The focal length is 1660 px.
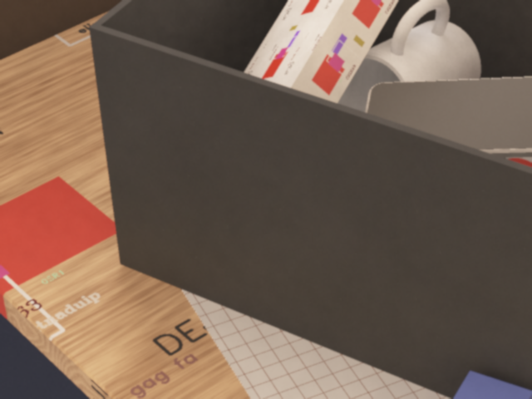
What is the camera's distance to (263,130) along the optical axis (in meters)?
1.12

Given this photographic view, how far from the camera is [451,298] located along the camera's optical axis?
3.641 feet

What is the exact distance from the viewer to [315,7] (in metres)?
1.21

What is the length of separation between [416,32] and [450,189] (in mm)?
221

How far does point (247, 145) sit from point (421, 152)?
141 millimetres

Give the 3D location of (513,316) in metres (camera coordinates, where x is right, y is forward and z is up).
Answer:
(0.162, 1.087, -0.077)

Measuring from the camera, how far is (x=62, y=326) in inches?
49.03

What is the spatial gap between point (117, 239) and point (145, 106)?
0.15 metres

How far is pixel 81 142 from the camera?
142.4 centimetres

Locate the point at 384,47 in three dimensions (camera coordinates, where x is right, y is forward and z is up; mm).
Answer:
(86, 1207, 110)

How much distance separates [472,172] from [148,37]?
0.30 meters

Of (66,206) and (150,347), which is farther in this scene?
(66,206)

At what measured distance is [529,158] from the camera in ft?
4.26

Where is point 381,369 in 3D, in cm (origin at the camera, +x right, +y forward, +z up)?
(8.3, 119.3, -12.2)

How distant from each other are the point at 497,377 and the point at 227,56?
1.181 ft

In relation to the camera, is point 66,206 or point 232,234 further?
point 66,206

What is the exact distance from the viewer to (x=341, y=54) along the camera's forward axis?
3.849 feet

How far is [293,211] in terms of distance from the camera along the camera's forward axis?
1.15 meters

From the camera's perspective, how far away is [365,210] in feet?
3.64

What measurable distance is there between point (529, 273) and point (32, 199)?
47.6cm
